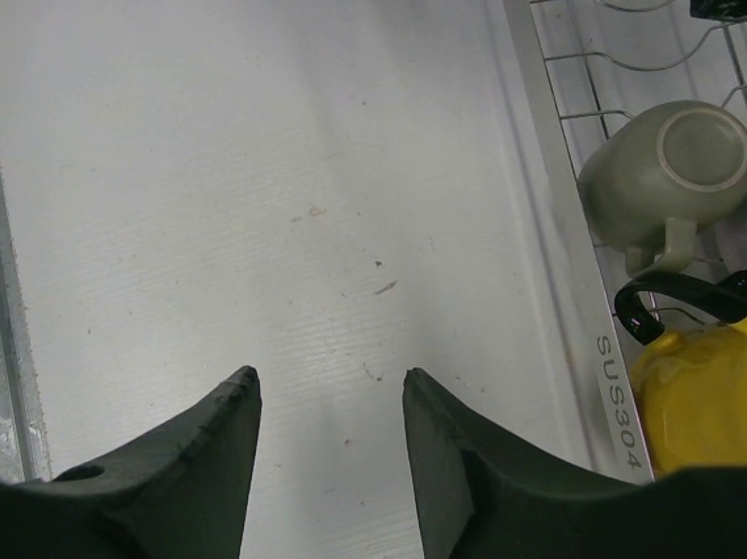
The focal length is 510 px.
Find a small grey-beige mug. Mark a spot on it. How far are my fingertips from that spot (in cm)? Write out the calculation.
Where the fingertips would meet: at (331, 379), depth ≈ 14.9 cm
Small grey-beige mug: at (674, 171), depth ≈ 22.1 cm
Ahead = object depth - fingertip depth = 22.1 - 14.9 = 7.2 cm
Right of the fingertips ≈ 14.9 cm
Down from the fingertips ≈ -8.2 cm
Distance = sqrt(ahead^2 + right^2 + down^2) = sqrt(7.2^2 + 14.9^2 + (-8.2)^2) = 18.5 cm
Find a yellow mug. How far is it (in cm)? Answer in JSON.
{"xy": [692, 379], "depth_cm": 20.8}
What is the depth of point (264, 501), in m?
0.307
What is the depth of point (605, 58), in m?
0.334
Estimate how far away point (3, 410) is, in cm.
32.6
